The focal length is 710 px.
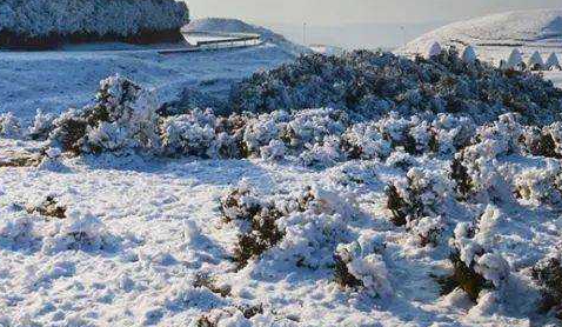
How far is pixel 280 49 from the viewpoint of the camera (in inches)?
1900

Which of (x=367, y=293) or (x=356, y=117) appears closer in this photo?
(x=367, y=293)

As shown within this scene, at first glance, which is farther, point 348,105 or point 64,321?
point 348,105

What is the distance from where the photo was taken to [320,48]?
66.2 m

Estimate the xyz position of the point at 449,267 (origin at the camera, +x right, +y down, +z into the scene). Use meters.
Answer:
(2.12, 1.29, 9.02)

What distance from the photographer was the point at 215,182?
542 inches

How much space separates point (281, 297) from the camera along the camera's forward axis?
850cm

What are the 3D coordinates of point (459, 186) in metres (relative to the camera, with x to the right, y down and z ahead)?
(2.94, 0.37, 11.67)

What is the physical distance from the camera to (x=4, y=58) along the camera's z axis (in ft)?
102

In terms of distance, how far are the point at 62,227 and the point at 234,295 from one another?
3.05 meters

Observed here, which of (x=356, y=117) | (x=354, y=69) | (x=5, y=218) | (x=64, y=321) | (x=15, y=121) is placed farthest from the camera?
(x=354, y=69)

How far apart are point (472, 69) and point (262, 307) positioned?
1027 inches

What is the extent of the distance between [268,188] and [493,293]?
592cm

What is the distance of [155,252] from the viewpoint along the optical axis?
982 cm

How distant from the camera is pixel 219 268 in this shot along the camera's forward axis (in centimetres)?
936

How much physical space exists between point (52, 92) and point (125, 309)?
73.5 ft

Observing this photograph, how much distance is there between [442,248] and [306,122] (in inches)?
317

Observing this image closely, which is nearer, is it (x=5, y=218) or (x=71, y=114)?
(x=5, y=218)

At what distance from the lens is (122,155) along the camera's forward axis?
51.6 feet

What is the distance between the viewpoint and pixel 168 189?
13.2 meters

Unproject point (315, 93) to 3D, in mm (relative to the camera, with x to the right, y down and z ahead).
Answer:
(1335, -2677, 26868)

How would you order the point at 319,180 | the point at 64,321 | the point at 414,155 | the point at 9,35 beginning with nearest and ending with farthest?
1. the point at 64,321
2. the point at 319,180
3. the point at 414,155
4. the point at 9,35

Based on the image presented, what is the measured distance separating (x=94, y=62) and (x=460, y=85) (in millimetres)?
17000
